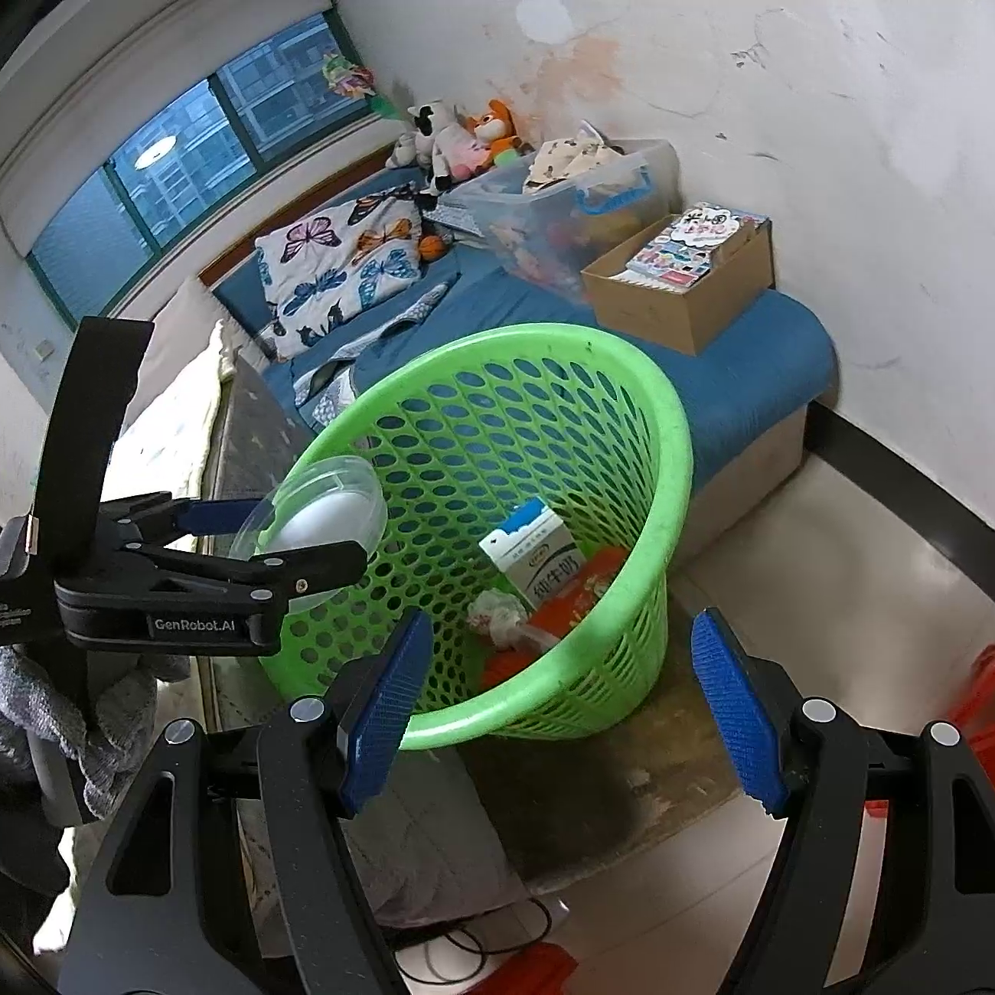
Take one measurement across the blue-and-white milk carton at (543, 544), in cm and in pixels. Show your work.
Physical size ≈ 6.3 cm
Endpoints: (505, 577), (567, 526)
Apparent size = √((567 - 505)² + (577 - 526)²) = 80 px
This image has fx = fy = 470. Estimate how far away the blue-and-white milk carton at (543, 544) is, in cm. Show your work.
Depth = focal length · physical size / apparent size = 470 · 6.3 / 80 = 37.0 cm
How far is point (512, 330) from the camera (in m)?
0.307
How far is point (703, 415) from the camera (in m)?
0.615
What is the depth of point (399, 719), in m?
0.086
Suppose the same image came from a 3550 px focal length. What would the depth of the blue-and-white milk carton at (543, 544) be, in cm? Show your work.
Depth = focal length · physical size / apparent size = 3550 · 6.3 / 80 = 279.6 cm
